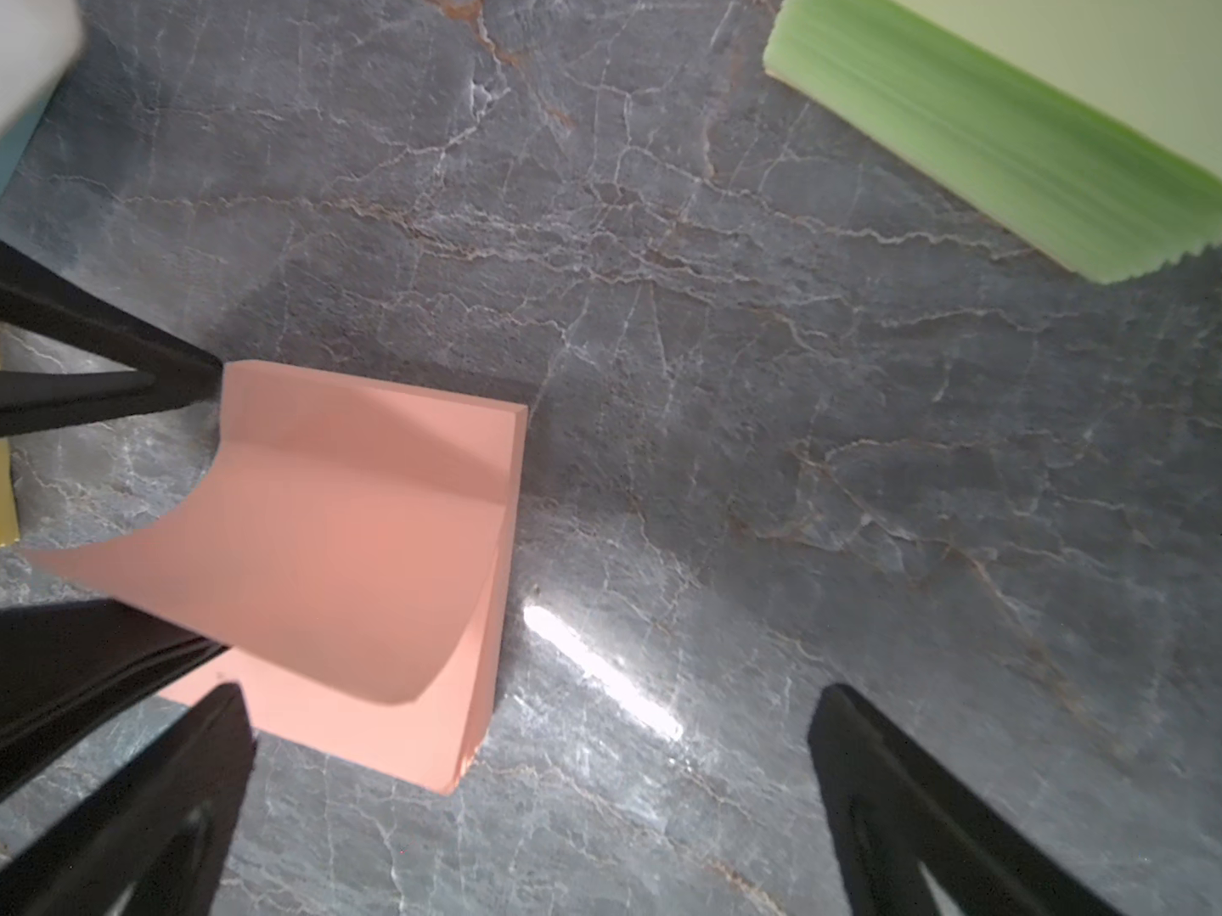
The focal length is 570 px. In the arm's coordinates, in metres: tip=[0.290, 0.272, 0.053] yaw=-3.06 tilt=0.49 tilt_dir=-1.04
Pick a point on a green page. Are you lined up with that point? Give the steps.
Green page: at (1156, 5)
Going straight down, the gripper lands at: (574, 608)
Gap right in the image: about 0.100 m
Gap up in the image: about 0.112 m
Image right, in the arm's axes = (cos(yaw), sin(yaw)) = (cos(-3.06), sin(-3.06)) = (-0.997, -0.082)
Image up, in the arm's axes = (-sin(yaw), cos(yaw)) = (0.082, -0.997)
Move = gap right * image right + gap up * image up = 0.100 * (-0.997, -0.082) + 0.112 * (0.082, -0.997) = (-0.091, -0.120) m
Target = tip + move = (0.290, 0.272) + (-0.091, -0.120) = (0.199, 0.152) m
Length of the move = sqrt((-0.091)^2 + (-0.120)^2) = 0.151 m
Lined up (within 0.02 m)? 0.151 >= 0.02, so no
